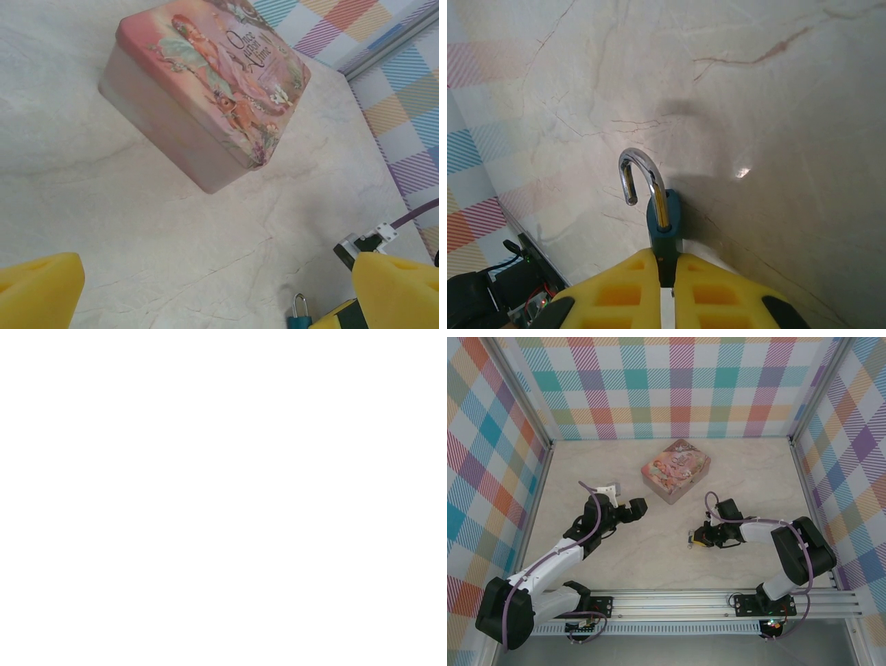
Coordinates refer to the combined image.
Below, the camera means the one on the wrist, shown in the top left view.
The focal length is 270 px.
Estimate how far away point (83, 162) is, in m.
0.24
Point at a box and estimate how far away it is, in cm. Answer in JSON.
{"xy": [206, 90], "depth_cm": 24.5}
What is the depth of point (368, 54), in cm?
75.1
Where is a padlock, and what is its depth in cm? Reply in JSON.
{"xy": [300, 316], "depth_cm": 30.7}
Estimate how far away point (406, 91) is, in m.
0.70
